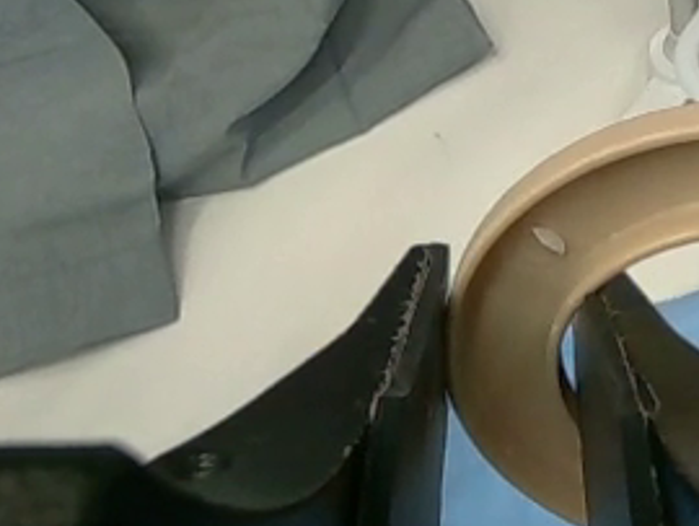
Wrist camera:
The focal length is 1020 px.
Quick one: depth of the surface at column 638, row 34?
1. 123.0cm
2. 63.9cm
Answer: 2
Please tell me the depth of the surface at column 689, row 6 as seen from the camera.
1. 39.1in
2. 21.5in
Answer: 2
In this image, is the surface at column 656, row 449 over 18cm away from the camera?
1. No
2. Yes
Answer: 1
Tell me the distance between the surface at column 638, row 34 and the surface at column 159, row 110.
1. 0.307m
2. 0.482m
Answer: 1
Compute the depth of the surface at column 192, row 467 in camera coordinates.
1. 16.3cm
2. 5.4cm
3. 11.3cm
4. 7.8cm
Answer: 4
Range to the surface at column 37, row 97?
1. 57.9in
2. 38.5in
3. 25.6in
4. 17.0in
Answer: 3
